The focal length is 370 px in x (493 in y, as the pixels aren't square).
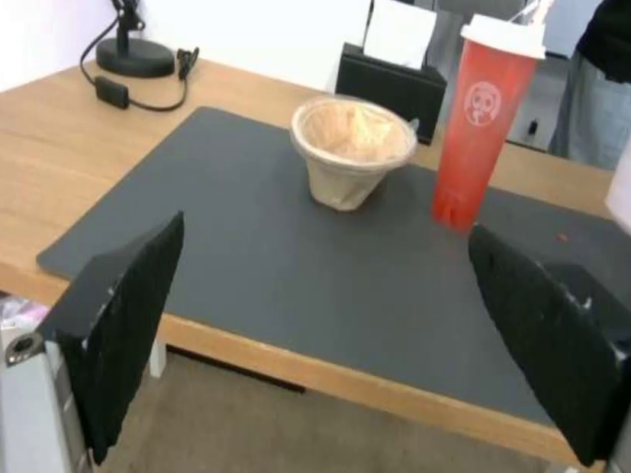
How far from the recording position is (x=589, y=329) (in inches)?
3.29

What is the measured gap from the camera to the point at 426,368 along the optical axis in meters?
0.29

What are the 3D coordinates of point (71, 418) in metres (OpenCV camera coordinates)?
(-0.050, 0.028, 0.073)

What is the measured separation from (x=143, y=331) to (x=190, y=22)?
34.99 inches

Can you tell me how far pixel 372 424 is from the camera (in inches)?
49.75

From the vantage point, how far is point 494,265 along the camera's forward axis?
11.5 centimetres

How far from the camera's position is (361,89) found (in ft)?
2.30

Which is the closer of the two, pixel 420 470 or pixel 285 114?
pixel 285 114

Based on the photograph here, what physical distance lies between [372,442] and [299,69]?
0.89 metres

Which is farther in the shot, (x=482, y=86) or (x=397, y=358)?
(x=482, y=86)

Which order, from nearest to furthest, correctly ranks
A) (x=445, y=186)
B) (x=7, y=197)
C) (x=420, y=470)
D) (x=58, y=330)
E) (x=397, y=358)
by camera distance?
(x=58, y=330) → (x=397, y=358) → (x=7, y=197) → (x=445, y=186) → (x=420, y=470)

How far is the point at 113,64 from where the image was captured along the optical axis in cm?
65.7

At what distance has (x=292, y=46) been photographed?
851mm

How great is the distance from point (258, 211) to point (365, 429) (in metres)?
1.00

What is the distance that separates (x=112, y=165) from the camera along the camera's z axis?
422 mm

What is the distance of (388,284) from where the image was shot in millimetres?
361

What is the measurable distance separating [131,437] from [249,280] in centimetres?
97.1

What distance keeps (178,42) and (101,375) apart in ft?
3.02

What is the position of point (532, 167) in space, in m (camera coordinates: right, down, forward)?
(0.427, -0.102, 0.748)

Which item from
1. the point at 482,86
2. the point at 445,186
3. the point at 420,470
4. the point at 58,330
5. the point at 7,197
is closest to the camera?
the point at 58,330

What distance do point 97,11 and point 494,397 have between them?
986mm

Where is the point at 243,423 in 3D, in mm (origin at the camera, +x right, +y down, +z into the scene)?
(-226, 443, 1160)

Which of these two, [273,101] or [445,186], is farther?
[273,101]
